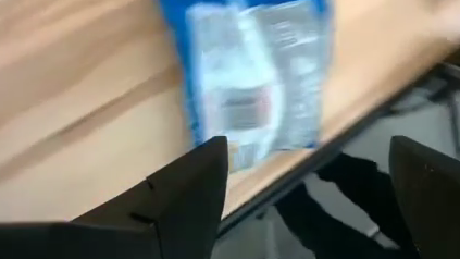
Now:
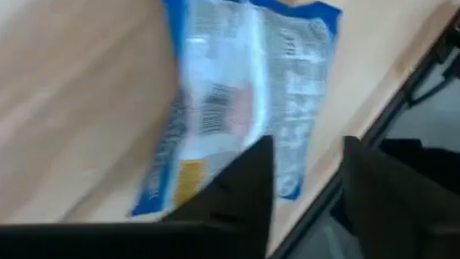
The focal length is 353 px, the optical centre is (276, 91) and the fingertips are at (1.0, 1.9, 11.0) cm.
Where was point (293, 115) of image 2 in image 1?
[300, 93]
